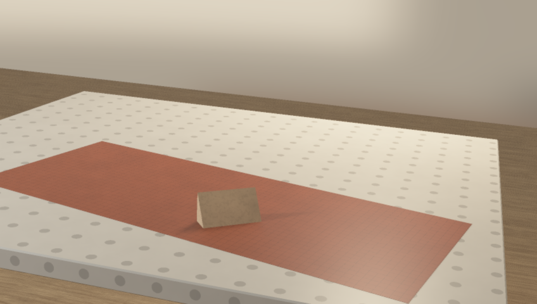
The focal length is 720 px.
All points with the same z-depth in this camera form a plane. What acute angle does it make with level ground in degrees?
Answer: 74
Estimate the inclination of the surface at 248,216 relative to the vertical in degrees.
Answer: 34
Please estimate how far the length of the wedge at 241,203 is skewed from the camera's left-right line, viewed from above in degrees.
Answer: 24
